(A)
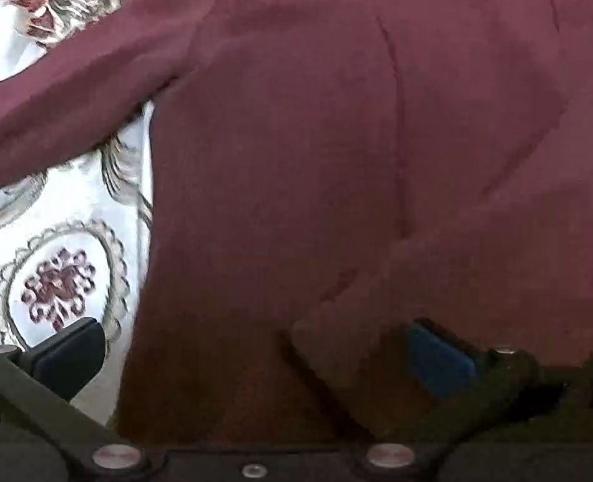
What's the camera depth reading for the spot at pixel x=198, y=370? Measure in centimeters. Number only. 15.6
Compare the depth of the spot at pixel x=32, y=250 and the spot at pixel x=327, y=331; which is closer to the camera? spot at pixel x=327, y=331
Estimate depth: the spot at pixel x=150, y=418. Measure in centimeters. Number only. 14.8
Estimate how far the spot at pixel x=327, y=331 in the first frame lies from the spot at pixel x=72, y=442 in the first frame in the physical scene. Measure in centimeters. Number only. 10.7
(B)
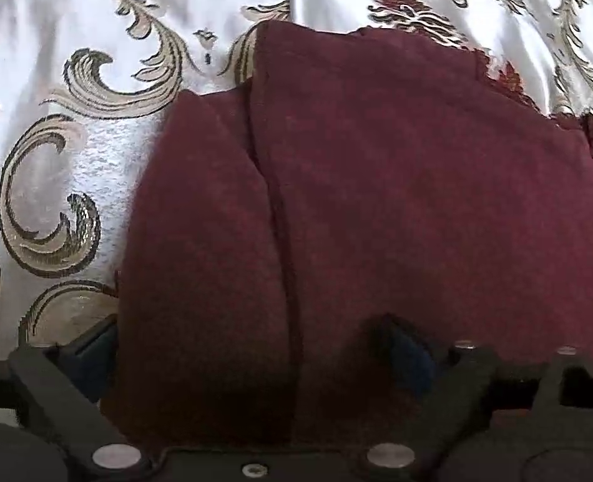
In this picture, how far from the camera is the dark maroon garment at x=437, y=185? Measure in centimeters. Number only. 21.4
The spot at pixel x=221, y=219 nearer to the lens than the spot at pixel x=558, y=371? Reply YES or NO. NO
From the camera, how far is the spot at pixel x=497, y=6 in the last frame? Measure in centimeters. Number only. 32.8
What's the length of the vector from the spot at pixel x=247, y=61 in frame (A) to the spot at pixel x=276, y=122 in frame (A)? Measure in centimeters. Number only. 4.0
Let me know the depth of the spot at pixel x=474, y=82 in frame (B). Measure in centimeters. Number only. 24.6
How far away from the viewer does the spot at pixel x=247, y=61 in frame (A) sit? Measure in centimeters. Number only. 21.1
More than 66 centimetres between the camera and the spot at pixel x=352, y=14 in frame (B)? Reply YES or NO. NO
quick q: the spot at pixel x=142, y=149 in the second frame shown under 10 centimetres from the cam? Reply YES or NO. NO
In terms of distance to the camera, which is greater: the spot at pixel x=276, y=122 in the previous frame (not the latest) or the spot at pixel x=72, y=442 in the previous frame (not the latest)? spot at pixel x=276, y=122 in the previous frame (not the latest)
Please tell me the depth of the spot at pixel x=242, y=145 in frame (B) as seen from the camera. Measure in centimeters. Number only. 19.2
